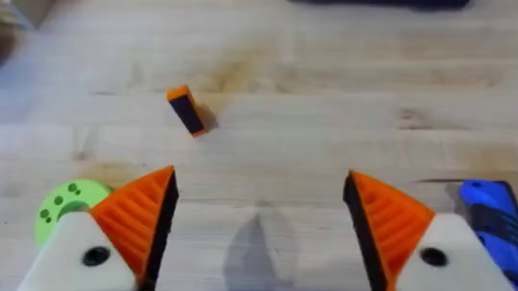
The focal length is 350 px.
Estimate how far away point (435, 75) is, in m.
0.408
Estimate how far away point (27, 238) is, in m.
0.384
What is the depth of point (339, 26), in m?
0.443
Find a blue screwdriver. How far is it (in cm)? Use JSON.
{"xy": [494, 220], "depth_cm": 31.8}
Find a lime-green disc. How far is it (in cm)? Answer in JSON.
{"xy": [67, 200], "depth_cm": 37.3}
